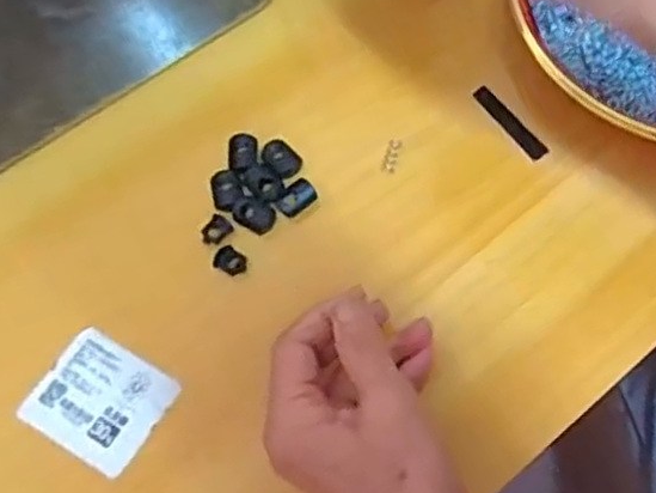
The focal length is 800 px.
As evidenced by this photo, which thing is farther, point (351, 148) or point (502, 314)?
point (351, 148)

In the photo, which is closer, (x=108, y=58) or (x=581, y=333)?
(x=581, y=333)

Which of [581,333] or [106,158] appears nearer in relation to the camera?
[581,333]

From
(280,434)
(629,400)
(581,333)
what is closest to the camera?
(280,434)

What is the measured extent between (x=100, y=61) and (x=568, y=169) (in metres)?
0.239

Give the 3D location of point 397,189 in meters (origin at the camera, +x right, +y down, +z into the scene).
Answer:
(0.038, -0.030, 0.428)

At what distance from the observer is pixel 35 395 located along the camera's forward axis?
41.8 centimetres

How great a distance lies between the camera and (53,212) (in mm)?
451

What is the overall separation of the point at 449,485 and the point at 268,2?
295mm

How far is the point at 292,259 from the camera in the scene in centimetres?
42.2

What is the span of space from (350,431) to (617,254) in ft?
0.555

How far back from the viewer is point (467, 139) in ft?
1.416

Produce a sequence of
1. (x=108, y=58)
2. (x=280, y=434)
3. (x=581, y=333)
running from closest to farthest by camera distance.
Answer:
(x=280, y=434) < (x=581, y=333) < (x=108, y=58)

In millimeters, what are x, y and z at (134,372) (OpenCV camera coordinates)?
(-87, 59, 414)

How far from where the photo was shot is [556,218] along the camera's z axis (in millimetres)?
407

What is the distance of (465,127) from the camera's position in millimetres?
434

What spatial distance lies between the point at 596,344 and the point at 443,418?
0.082m

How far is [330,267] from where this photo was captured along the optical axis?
16.39 inches

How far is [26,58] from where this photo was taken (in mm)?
409

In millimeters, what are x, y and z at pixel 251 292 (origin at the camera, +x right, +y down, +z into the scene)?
(-35, 22, 418)

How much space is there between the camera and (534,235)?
1.332 ft

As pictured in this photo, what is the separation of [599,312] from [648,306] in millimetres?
25

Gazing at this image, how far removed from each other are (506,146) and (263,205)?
0.131 metres
